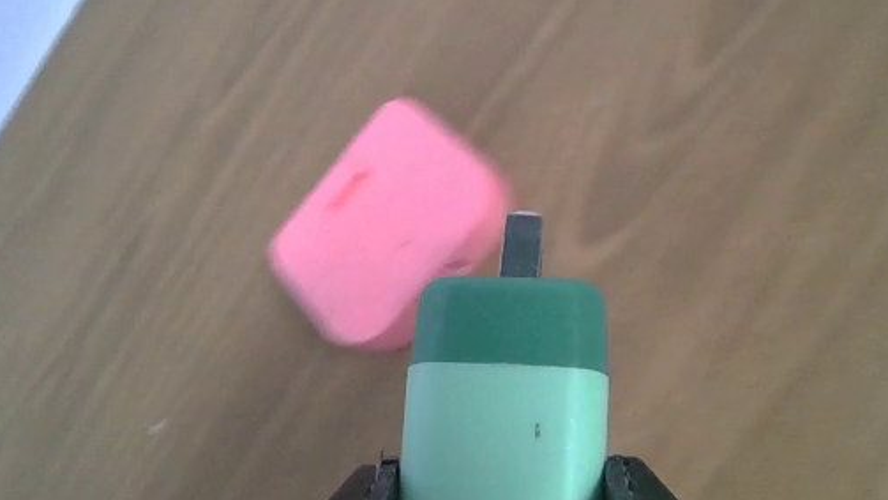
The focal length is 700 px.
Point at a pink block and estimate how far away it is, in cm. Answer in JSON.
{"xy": [385, 251], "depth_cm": 19.4}
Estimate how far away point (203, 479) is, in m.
0.22
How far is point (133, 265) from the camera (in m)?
0.26
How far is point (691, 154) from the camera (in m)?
0.18
